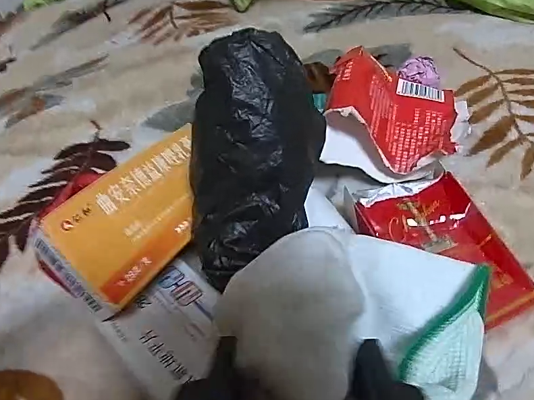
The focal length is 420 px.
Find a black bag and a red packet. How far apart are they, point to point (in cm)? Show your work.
Black bag: pixel (260, 131), depth ≈ 15.6 cm
Red packet: pixel (410, 119), depth ≈ 21.2 cm
Gap in the image plane ≈ 7.9 cm
Depth gap = 21.2 − 15.6 = 5.6 cm
Distance = √(gap in the image plane² + depth gap²) = √(7.9² + 5.6²) = 9.7 cm
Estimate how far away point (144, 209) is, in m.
0.163
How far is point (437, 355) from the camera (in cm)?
11.4
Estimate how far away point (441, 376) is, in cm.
11.4
